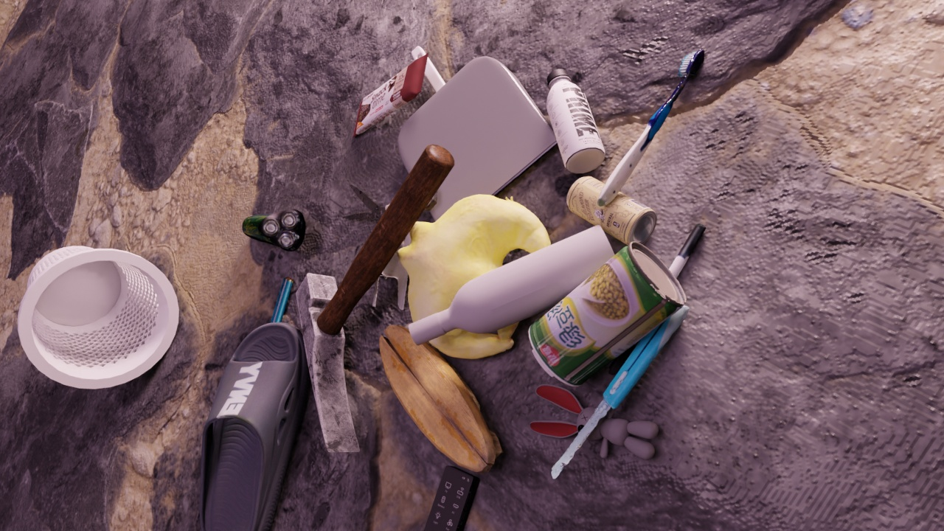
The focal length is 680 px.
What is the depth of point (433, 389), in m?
0.642
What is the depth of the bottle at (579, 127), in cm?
68.2
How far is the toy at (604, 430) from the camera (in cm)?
57.1
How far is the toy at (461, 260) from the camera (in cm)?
67.8
